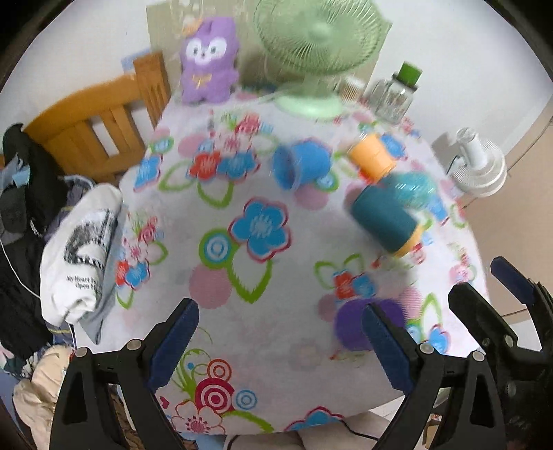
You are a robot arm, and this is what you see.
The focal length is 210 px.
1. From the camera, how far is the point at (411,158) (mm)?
408
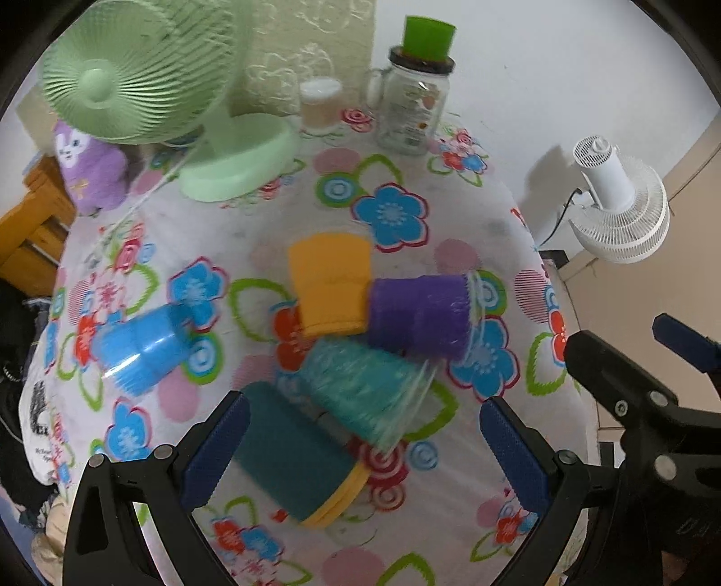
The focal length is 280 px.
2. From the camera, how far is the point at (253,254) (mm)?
258
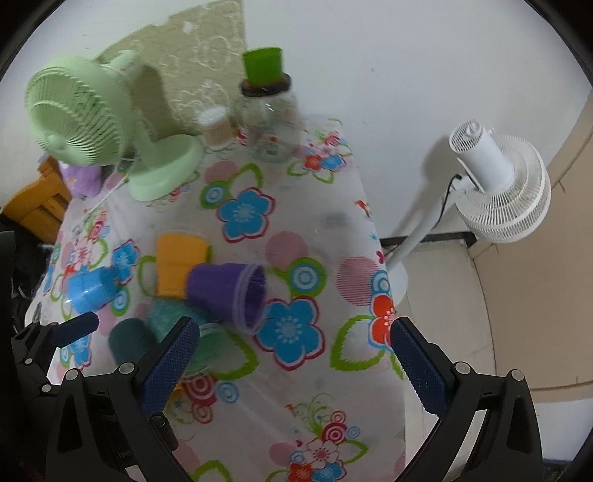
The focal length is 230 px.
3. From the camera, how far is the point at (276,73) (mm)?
225
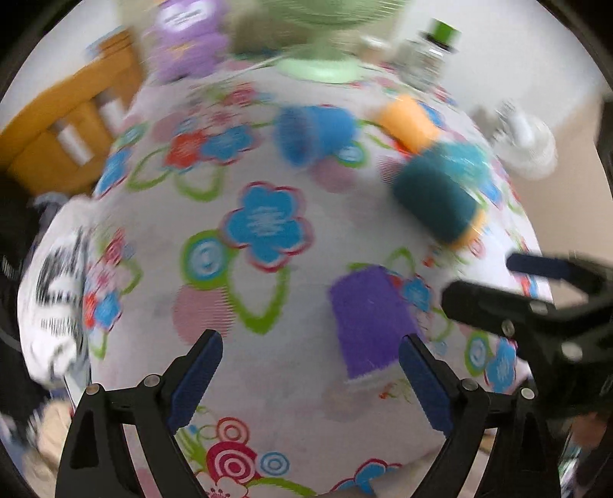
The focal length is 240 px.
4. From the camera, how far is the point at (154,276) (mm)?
189
